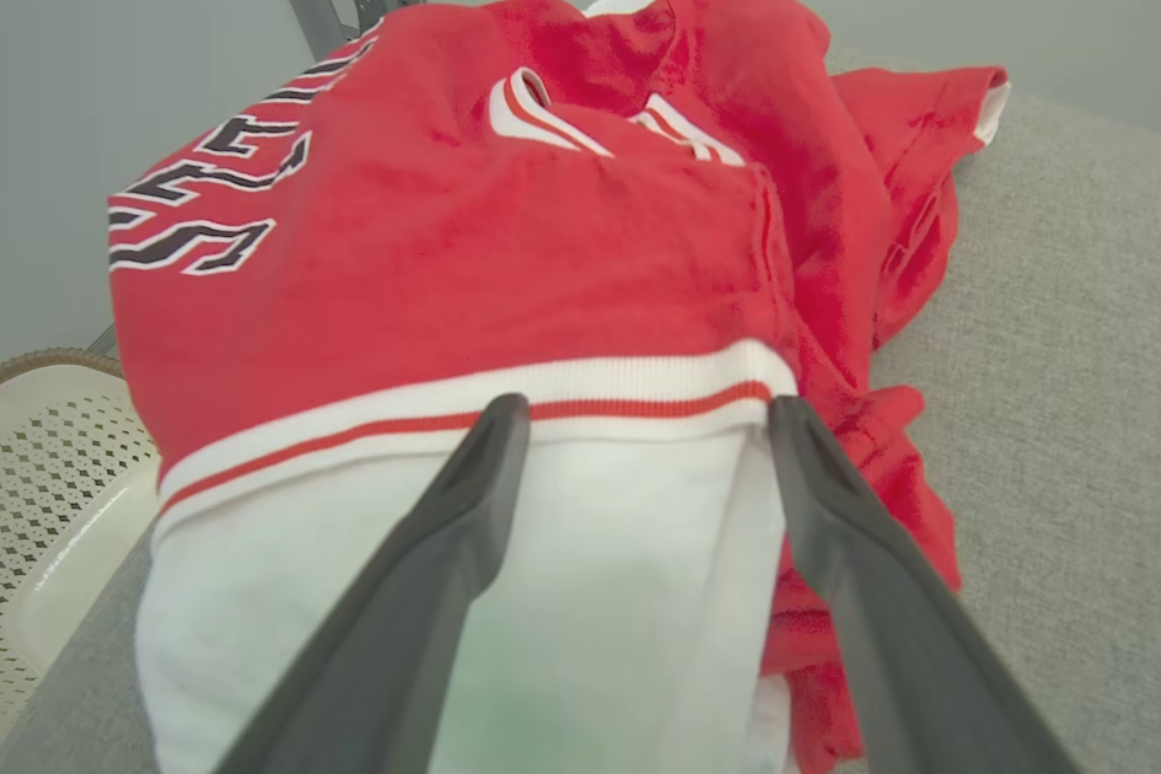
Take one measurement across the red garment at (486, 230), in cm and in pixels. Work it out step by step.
Actual span ≈ 24.7 cm
Edge pixels: (141, 181), (929, 295)
Apparent span = √((929 − 141)² + (295 − 181)²) = 796 px
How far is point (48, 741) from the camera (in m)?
0.143
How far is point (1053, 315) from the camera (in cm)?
20.1
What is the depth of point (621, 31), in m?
0.230
